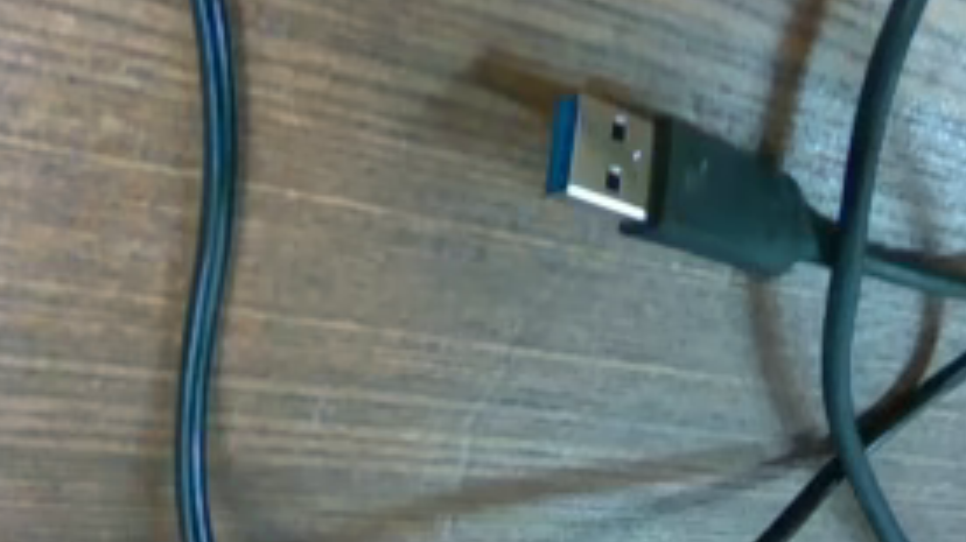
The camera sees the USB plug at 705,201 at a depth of 140 millimeters.
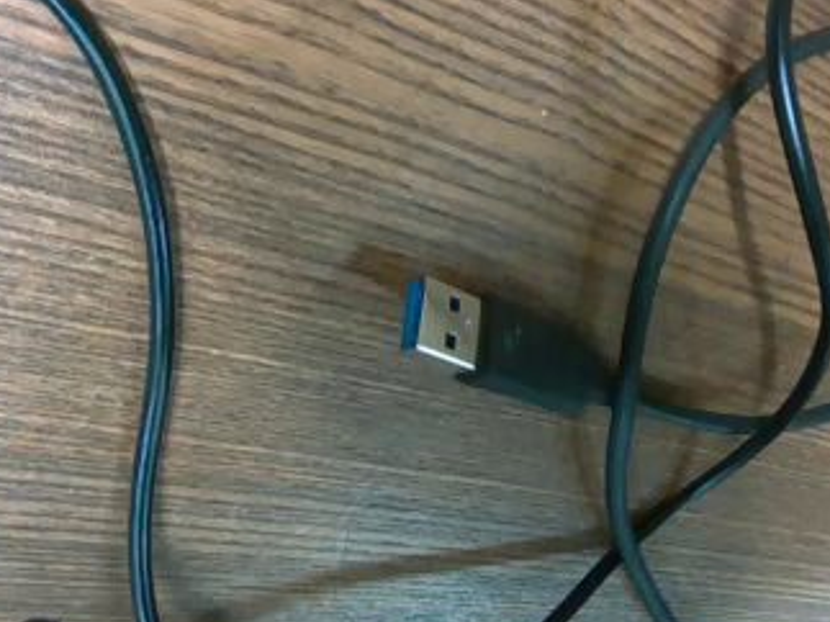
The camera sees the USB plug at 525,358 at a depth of 148 millimeters.
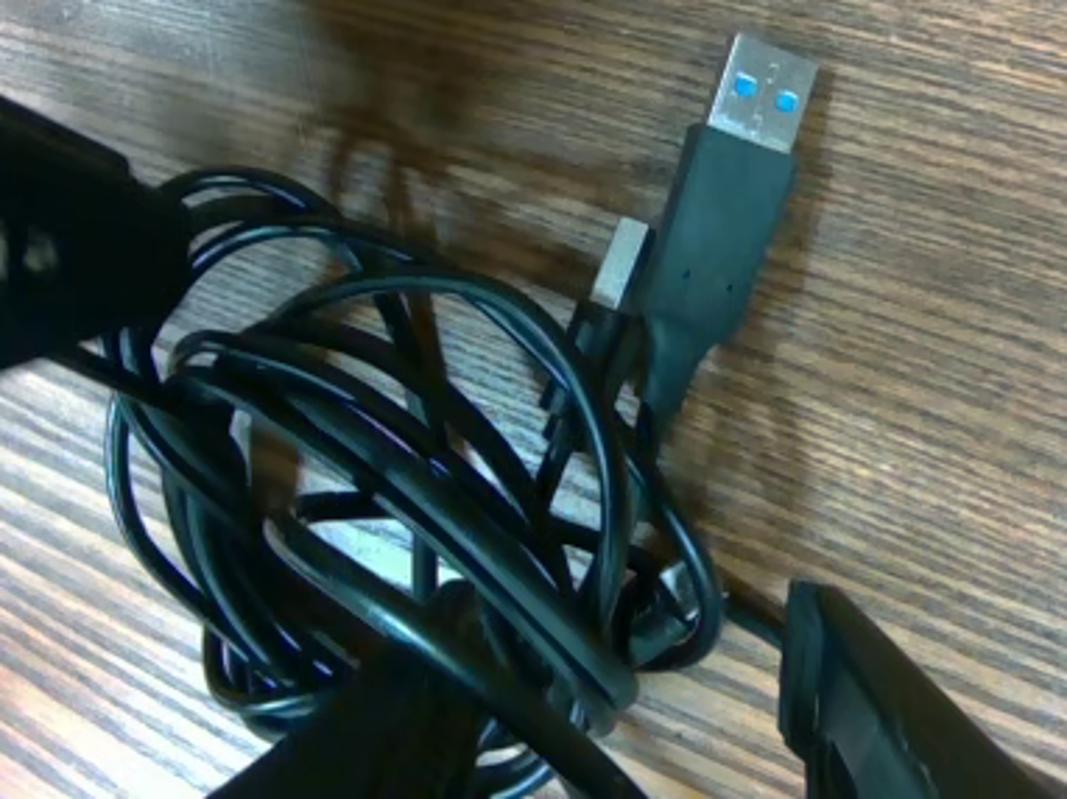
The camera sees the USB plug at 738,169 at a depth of 116 millimeters.
